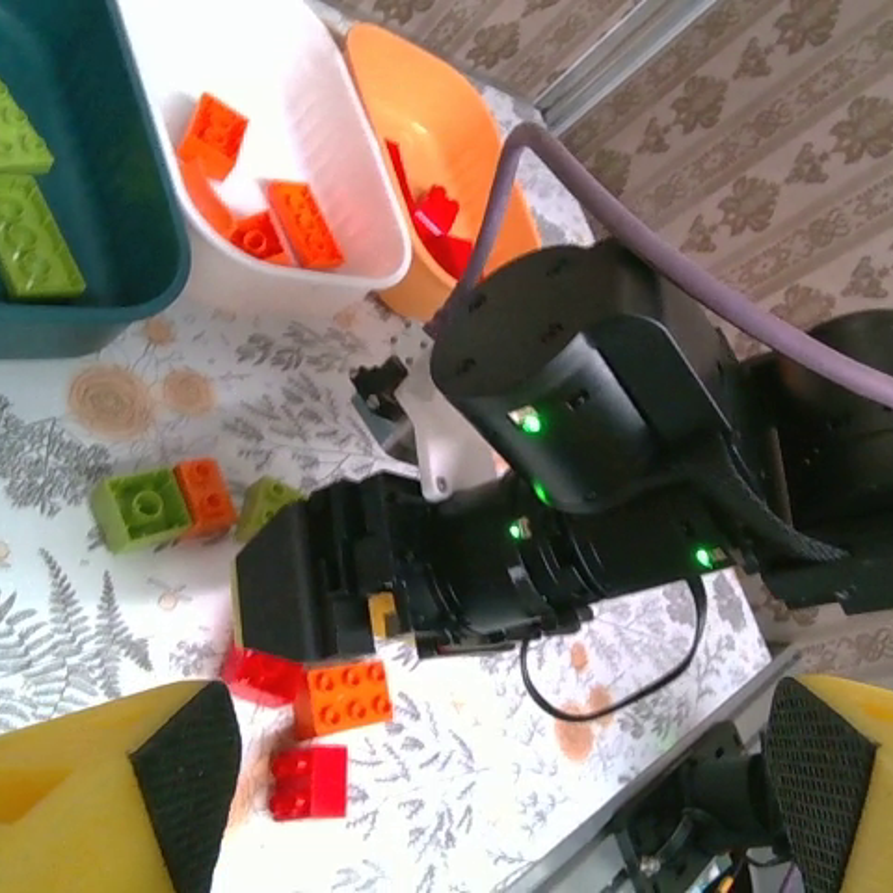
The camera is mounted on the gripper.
Which sits closer to the frame's right border: the orange brick at column 346, row 696 or the oblong green lego at column 140, row 510?
the orange brick
In a left-right mirrored copy of the photo, which side of the orange brick at column 346, row 696 is the oblong green lego at column 140, row 510 on, left or right?
right
